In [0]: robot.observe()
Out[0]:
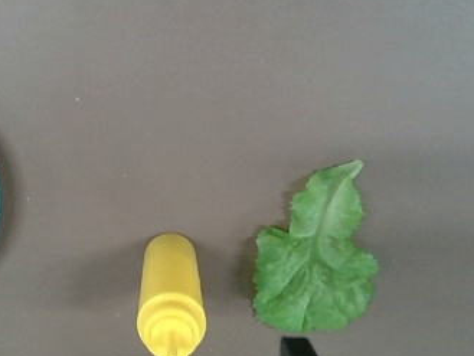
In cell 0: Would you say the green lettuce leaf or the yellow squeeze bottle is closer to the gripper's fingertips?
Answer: yellow squeeze bottle
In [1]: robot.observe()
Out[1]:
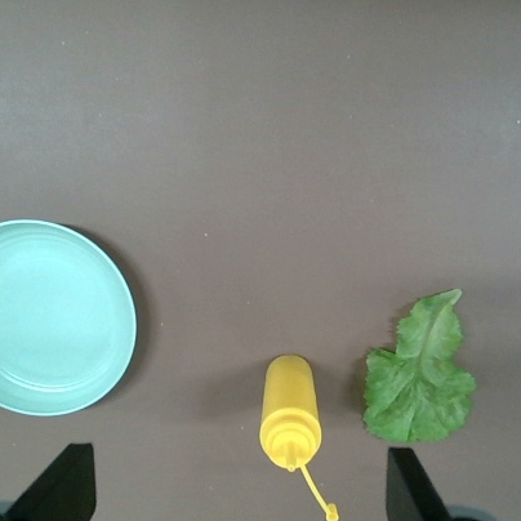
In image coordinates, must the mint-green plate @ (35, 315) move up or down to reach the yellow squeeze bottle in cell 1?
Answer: down
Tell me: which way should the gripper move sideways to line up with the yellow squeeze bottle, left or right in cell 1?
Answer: right
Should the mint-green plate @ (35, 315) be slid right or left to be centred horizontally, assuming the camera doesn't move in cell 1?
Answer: right
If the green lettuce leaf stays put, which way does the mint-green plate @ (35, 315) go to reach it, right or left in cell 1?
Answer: right
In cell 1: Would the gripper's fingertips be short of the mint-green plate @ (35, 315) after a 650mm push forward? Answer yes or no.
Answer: no
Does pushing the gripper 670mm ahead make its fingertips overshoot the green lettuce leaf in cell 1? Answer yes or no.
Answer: yes
